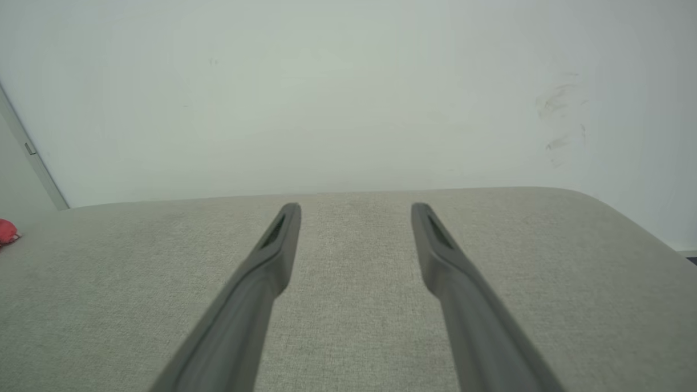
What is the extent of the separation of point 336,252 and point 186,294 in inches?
6.50

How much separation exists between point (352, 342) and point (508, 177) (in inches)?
23.07

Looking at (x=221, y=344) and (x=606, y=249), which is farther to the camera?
(x=606, y=249)

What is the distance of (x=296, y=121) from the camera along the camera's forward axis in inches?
25.78

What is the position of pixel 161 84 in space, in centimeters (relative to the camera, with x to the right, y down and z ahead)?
(-44.7, -26.9, 65.8)

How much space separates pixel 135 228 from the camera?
438 mm

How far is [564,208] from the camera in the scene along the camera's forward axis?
0.399 metres

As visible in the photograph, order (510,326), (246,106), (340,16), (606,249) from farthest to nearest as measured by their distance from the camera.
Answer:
1. (246,106)
2. (340,16)
3. (606,249)
4. (510,326)

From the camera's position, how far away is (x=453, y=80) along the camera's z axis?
57.3cm

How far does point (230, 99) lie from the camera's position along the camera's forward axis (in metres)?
0.653

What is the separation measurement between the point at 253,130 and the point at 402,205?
1.432 ft

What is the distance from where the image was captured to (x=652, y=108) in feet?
1.768

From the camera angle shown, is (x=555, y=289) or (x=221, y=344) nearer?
(x=221, y=344)

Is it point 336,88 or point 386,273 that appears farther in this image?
point 336,88

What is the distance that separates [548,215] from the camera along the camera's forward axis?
38.1cm

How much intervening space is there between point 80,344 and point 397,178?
23.71 inches

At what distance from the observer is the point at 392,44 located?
56.0cm

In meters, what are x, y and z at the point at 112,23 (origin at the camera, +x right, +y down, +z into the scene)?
(-0.539, -0.396, 0.610)

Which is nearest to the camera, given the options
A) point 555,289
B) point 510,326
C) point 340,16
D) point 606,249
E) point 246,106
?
point 510,326

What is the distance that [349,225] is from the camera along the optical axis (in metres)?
0.385

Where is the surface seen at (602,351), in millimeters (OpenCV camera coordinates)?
(199, 123, 204)

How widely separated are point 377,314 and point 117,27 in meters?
0.828

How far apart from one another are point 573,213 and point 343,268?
1.115ft
